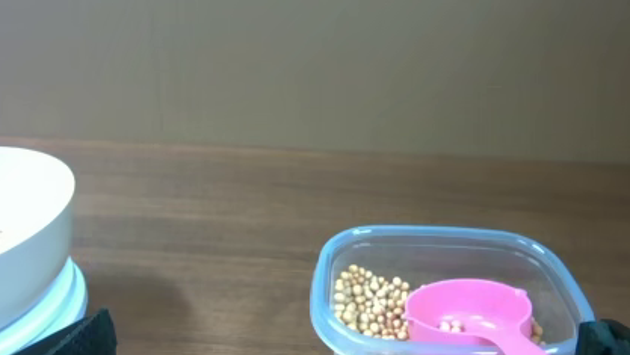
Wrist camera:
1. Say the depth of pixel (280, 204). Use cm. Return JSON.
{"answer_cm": 50.8}
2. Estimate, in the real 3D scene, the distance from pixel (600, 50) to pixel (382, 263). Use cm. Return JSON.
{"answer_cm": 41.6}
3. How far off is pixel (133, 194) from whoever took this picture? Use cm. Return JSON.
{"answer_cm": 52.3}
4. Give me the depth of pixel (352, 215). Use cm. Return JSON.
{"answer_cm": 49.2}
